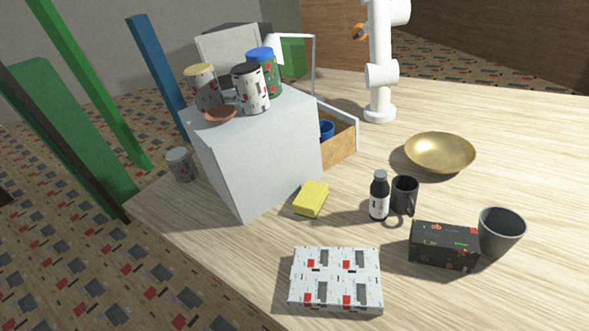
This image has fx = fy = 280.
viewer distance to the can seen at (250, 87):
0.640 metres.
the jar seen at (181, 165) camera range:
0.912 metres.
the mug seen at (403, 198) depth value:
0.683 metres.
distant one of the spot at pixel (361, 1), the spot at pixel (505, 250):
The spot at pixel (361, 1).
